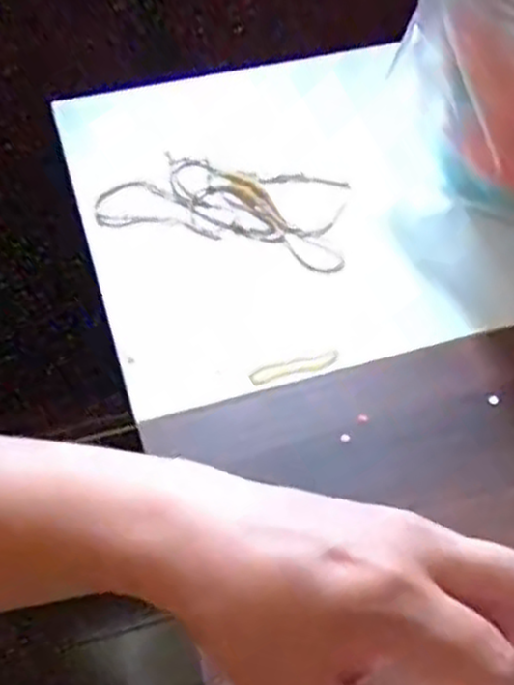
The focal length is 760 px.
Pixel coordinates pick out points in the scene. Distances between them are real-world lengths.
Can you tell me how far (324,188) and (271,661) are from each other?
0.38 meters

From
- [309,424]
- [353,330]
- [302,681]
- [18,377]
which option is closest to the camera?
[302,681]

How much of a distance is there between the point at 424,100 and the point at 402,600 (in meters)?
0.38

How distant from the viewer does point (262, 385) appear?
0.45 m

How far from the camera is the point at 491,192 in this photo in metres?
0.50

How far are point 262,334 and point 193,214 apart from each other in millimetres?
110

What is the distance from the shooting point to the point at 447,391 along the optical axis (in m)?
0.43

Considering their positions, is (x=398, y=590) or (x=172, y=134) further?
(x=172, y=134)

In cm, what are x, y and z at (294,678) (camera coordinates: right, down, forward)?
(1.0, 10.1, 21.8)

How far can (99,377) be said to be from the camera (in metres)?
0.56

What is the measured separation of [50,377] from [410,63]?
1.017 feet

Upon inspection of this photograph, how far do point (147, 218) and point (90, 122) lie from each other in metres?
0.13

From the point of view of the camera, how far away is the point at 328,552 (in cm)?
21.0

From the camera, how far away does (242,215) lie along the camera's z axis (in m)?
0.53

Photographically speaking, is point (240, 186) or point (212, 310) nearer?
point (212, 310)

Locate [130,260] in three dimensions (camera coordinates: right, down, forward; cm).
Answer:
(-7.6, -4.8, 50.9)

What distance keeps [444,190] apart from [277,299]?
13.3 cm

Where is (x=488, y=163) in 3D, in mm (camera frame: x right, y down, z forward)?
(146, -111, 491)

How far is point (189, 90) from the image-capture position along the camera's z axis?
646 millimetres

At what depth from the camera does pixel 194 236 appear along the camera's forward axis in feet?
1.69

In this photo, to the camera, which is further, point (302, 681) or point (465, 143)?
point (465, 143)

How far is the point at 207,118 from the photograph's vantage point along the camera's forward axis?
67.8 cm

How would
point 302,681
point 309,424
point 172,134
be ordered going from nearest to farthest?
point 302,681, point 309,424, point 172,134
